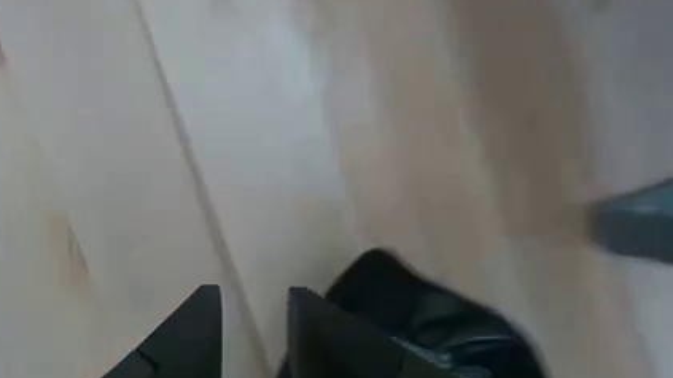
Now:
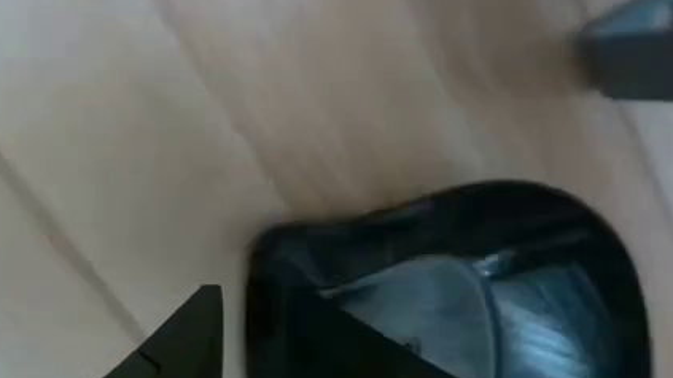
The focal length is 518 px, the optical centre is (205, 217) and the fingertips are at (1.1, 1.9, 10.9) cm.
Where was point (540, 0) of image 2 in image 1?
[566, 179]
